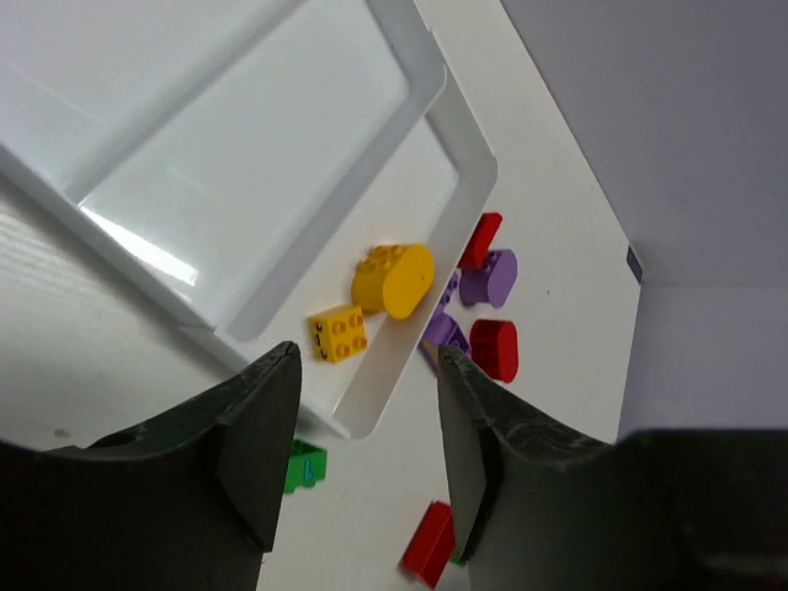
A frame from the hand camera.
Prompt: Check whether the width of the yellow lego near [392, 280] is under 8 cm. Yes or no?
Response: Yes

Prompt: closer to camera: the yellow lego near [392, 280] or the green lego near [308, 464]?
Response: The green lego

